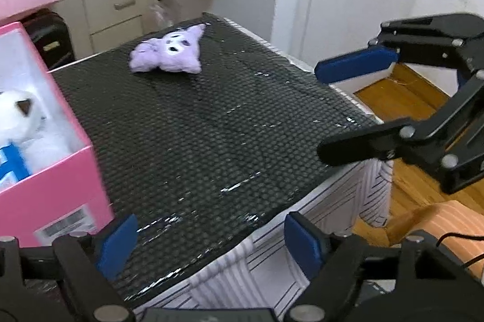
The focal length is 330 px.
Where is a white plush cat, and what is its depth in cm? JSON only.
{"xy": [17, 121], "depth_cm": 30.9}
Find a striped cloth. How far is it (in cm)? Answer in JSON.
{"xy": [345, 195], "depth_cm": 36.7}
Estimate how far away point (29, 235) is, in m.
0.22
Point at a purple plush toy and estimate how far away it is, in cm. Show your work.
Pixel: (168, 55)
Edge pixels: (134, 48), (199, 49)
Span in the image = sqrt((199 - 134)^2 + (49 - 48)^2) = 65 px
Actual span ≈ 9.6 cm
Distance from the camera = focal length * actual span / span in the image = 330 * 9.6 / 65 = 48.7 cm
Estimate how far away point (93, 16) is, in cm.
120.4
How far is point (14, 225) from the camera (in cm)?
20.8
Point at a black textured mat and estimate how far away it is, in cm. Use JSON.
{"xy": [202, 141], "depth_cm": 37.9}
